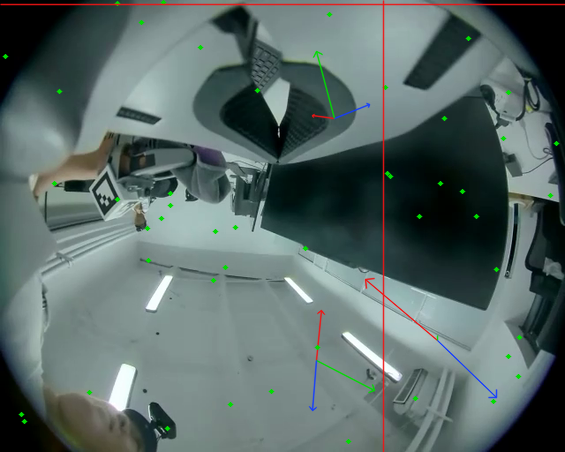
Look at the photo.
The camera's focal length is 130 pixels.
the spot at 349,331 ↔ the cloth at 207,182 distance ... 3.7 meters.
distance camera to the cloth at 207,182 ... 0.2 meters.
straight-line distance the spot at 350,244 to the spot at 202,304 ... 3.6 meters.
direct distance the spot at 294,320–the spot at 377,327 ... 1.9 meters.
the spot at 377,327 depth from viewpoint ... 1.9 meters.
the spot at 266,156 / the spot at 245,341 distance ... 3.1 meters.
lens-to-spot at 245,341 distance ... 2.0 meters.
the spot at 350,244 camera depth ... 0.2 meters.
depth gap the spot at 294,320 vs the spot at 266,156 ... 2.8 meters.
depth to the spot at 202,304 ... 2.6 meters.
